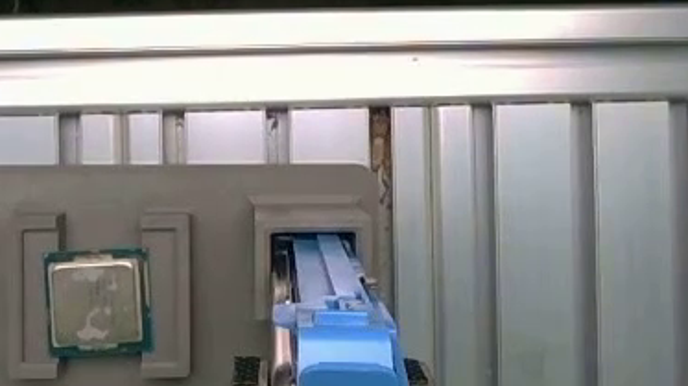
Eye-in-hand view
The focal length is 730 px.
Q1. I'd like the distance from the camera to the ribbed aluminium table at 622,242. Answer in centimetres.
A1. 28.7 cm

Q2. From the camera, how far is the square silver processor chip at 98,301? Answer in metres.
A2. 0.259 m

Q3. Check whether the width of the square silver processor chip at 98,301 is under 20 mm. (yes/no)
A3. no

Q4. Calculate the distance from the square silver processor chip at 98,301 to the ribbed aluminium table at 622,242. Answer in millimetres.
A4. 202 mm

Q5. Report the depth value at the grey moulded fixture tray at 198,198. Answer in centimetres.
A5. 27.3 cm

